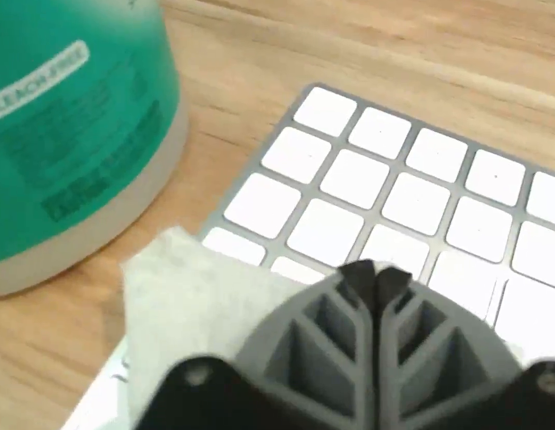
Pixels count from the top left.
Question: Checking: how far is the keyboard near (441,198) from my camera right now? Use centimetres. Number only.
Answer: 13.6

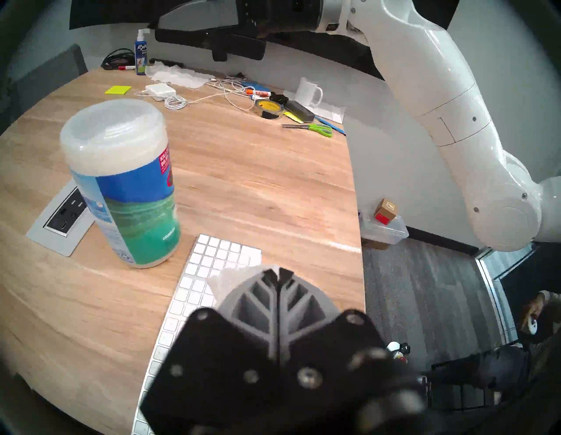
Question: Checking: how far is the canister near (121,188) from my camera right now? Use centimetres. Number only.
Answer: 18.9

